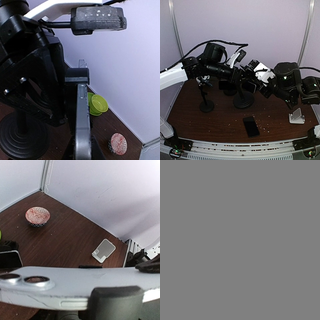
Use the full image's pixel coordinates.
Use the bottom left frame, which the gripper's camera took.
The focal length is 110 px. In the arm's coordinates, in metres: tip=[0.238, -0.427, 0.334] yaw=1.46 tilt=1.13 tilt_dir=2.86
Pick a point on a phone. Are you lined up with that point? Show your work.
Phone: pixel (84, 285)
Going straight down, the gripper lands at: (84, 301)
Gap right in the image ≈ -0.015 m
Gap up in the image ≈ 0.002 m
Image right, in the arm's axes = (cos(yaw), sin(yaw)) = (cos(1.46), sin(1.46)) = (0.111, 0.994)
Image up, in the arm's axes = (-sin(yaw), cos(yaw)) = (-0.994, 0.111)
Move = gap right × image right + gap up × image up = -0.015 × (0.111, 0.994) + 0.002 × (-0.994, 0.111) = (-0.004, -0.015) m
Target = tip + move = (0.238, -0.427) + (-0.004, -0.015) = (0.234, -0.442) m
Length of the move = √((-0.004)² + (-0.015)²) = 0.016 m
Lined up (within 0.02 m)? 0.016 < 0.02, so yes
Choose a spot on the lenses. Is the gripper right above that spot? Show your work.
Lenses: pixel (37, 279)
Going straight down, the gripper lands at: (84, 301)
Gap right in the image ≈ -0.042 m
Gap up in the image ≈ 0.002 m
Image right, in the arm's axes = (cos(yaw), sin(yaw)) = (cos(1.46), sin(1.46)) = (0.111, 0.994)
Image up, in the arm's axes = (-sin(yaw), cos(yaw)) = (-0.994, 0.111)
Move = gap right × image right + gap up × image up = -0.042 × (0.111, 0.994) + 0.002 × (-0.994, 0.111) = (-0.007, -0.042) m
Target = tip + move = (0.238, -0.427) + (-0.007, -0.042) = (0.231, -0.469) m
Length of the move = √((-0.007)² + (-0.042)²) = 0.043 m
Lined up (within 0.02 m)? 0.043 ≥ 0.02, so no
